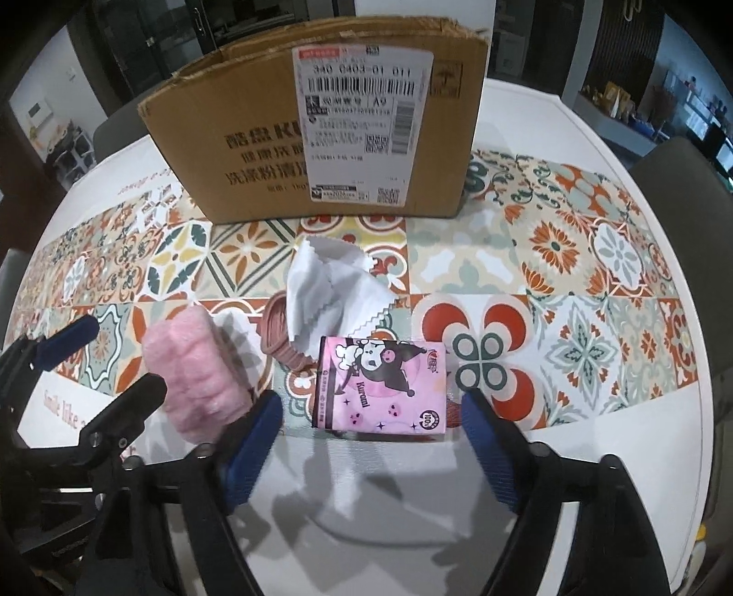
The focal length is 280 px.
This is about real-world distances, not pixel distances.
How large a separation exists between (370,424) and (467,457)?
0.07 metres

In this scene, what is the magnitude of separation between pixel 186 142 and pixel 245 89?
0.219 ft

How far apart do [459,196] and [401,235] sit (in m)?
0.06

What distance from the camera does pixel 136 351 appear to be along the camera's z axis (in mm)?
194

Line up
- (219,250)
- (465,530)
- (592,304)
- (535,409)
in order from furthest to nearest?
(219,250)
(592,304)
(535,409)
(465,530)

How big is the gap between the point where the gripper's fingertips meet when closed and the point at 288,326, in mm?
59

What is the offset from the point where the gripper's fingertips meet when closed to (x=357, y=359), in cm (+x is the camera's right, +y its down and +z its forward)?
(-0.8, -1.3, 2.2)

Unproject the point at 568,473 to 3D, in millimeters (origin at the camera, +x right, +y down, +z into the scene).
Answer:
(62, 49, 62)

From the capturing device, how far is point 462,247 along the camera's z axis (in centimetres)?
21.0

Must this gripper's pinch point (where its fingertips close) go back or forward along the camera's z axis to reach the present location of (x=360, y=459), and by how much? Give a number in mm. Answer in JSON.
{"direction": "forward", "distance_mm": 26}

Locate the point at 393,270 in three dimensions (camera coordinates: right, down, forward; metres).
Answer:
(0.017, -0.033, 0.205)

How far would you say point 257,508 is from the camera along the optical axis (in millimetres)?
144

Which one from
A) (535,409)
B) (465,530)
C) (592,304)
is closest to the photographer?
(465,530)

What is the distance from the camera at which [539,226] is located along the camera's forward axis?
0.22m

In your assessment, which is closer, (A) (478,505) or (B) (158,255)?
(A) (478,505)

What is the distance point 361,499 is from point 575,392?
0.16 metres

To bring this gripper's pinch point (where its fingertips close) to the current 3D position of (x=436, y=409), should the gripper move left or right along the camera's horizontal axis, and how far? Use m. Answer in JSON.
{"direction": "right", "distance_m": 0.034}

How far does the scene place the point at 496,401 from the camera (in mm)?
163

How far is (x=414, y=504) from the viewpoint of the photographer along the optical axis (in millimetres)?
142

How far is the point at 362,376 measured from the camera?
0.15m

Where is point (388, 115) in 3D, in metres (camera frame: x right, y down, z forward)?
(0.011, -0.118, 0.136)

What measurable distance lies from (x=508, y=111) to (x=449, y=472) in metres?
0.47

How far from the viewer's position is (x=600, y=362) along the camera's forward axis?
6.47 inches

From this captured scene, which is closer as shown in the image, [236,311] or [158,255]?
[236,311]

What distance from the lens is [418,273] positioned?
0.667ft

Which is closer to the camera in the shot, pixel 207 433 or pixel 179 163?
pixel 207 433

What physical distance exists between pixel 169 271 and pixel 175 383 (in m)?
0.15
